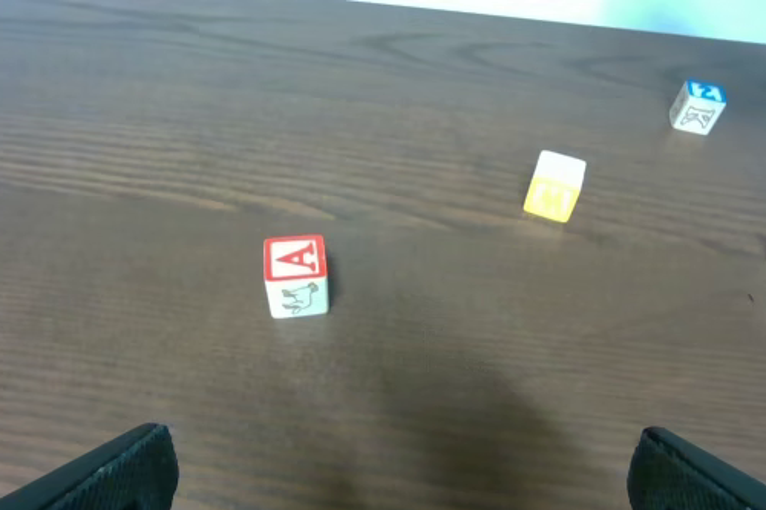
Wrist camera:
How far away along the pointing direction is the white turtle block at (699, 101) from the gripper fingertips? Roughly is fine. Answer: 348 mm
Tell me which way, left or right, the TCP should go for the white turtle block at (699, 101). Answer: right
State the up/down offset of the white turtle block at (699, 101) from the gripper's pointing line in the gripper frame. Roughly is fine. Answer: up: 24 mm
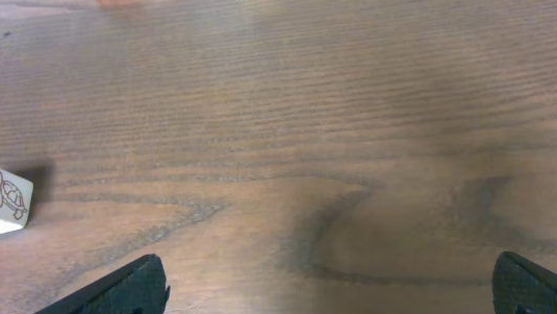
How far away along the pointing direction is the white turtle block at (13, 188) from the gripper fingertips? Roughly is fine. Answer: 94 mm
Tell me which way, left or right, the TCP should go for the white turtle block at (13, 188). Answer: left
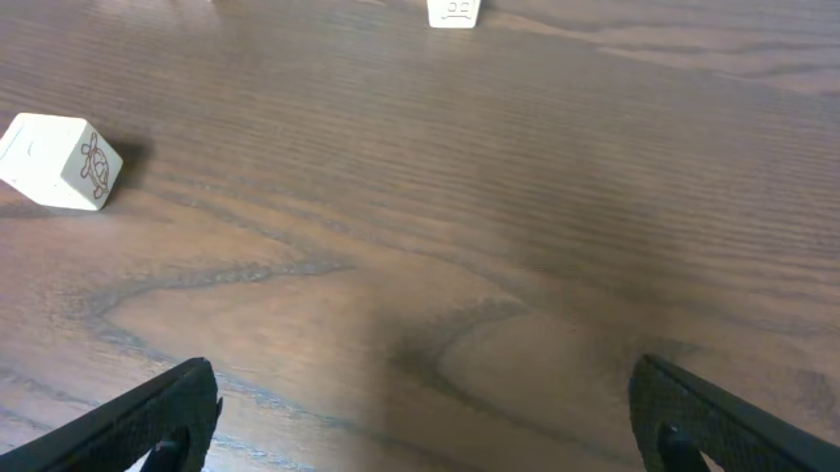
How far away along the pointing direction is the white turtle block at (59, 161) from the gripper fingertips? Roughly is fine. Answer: 99 mm
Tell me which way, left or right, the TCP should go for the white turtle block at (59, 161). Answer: left
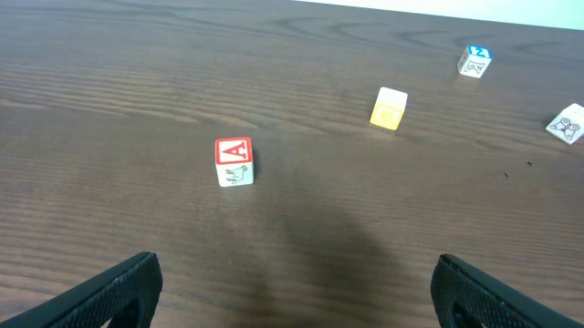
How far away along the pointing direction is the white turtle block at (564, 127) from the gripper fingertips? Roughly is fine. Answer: 246 mm
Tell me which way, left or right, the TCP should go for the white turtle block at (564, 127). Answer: right
